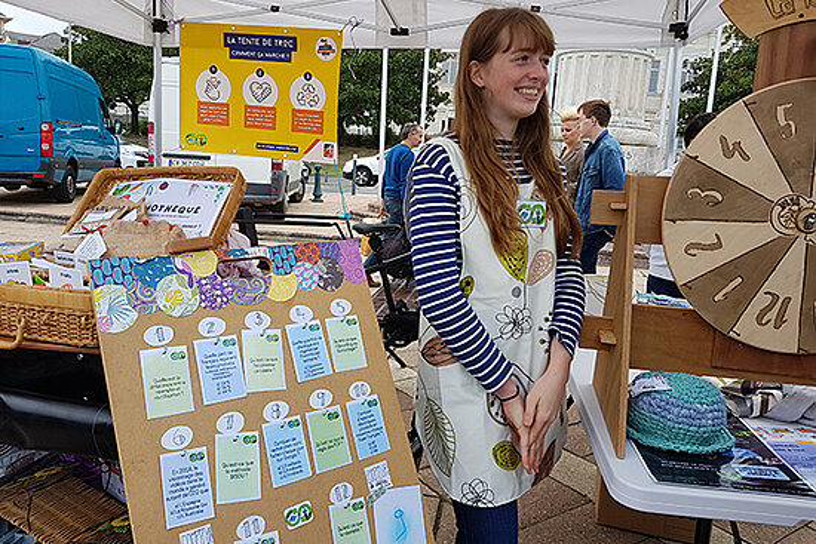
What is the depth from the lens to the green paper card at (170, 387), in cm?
110.0
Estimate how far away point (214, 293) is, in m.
1.211
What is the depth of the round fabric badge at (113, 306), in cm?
110.1
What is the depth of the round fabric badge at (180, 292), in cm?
117.3
